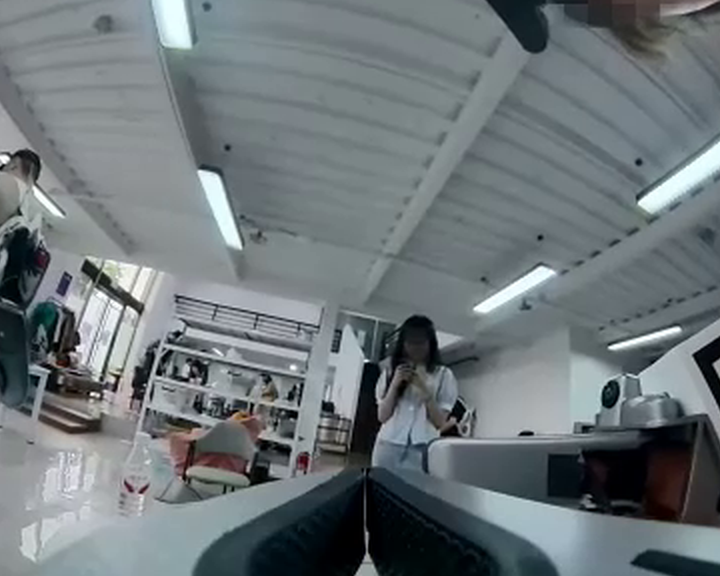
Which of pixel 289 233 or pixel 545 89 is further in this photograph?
pixel 289 233

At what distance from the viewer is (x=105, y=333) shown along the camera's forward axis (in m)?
4.582

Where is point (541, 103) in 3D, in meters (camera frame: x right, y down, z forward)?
(1.121, -1.189, 1.607)

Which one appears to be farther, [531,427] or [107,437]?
[531,427]

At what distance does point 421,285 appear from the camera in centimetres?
411.3

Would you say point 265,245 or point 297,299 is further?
point 297,299

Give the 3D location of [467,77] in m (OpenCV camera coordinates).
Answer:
(0.630, -1.278, 1.592)

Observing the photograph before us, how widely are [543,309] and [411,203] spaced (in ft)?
9.426

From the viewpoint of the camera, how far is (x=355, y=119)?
6.610ft

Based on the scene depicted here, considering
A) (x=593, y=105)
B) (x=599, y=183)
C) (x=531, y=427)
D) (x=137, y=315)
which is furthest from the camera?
(x=137, y=315)

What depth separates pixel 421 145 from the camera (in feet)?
6.978

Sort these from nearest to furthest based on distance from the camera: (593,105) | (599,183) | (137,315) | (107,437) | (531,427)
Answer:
(593,105) < (599,183) < (107,437) < (531,427) < (137,315)

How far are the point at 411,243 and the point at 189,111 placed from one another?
7.827ft

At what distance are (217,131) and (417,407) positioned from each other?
249.3 centimetres

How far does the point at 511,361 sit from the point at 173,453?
532.6 centimetres

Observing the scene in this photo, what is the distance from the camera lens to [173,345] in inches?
139.50

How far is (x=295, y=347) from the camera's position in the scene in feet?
13.037

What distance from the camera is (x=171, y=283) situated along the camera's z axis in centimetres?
539.9

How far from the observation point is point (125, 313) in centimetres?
490.7

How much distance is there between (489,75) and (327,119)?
43.47 inches

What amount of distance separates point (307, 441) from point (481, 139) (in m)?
3.737

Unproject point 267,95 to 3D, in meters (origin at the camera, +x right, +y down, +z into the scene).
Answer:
(-0.633, -1.345, 1.888)

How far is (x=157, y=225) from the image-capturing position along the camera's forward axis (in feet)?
11.757
